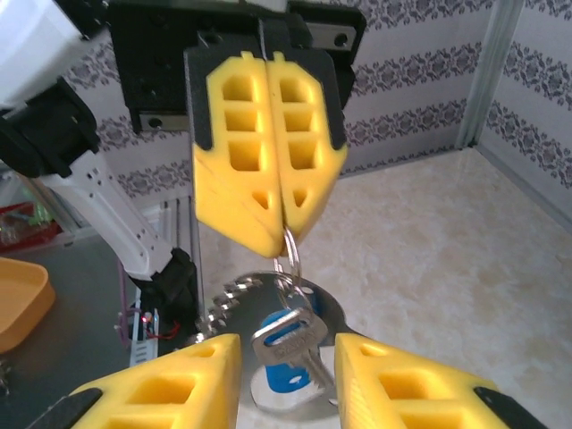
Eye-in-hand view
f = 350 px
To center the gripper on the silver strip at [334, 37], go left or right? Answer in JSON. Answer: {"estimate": "right"}
